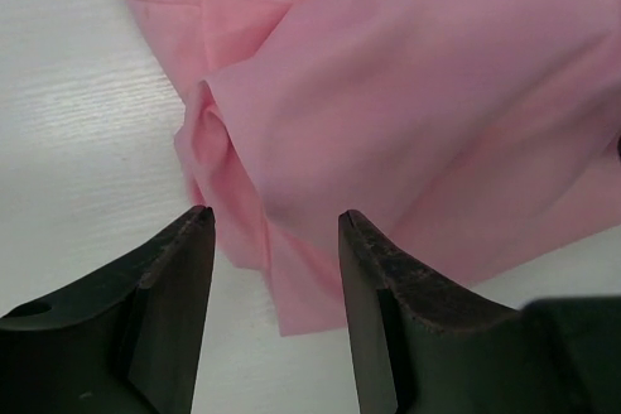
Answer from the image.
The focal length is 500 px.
- How far is the pink cloth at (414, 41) displaced sideways from the gripper fingers?
- right 0.053 meters
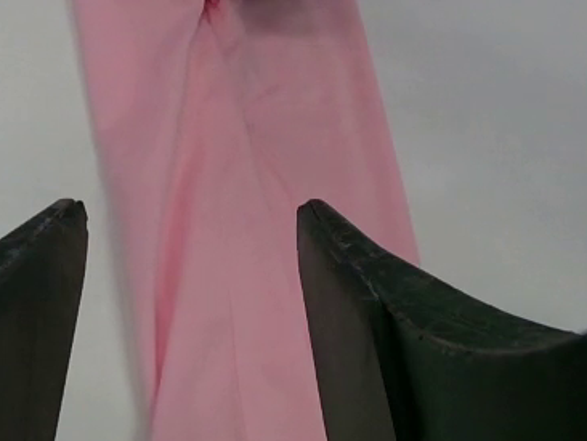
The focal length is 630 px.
- How far is the pink cloth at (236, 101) displaced sideways from the gripper fingers?
- right 0.019 meters
